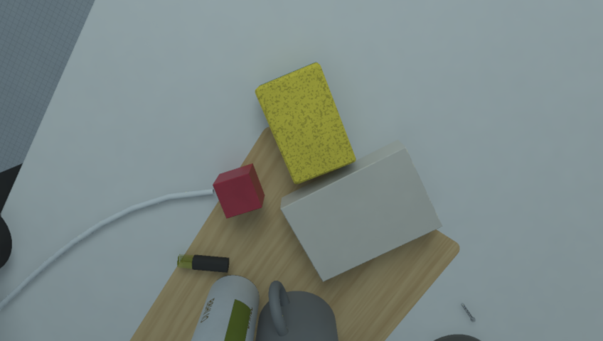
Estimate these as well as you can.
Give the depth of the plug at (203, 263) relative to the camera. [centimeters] around 41.4 cm
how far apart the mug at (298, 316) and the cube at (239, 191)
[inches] around 5.3 in
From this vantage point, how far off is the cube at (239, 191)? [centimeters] around 37.0 cm
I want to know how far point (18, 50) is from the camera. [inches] around 41.8 in
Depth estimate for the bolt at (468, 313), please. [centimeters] around 44.3 cm
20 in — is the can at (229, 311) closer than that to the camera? yes
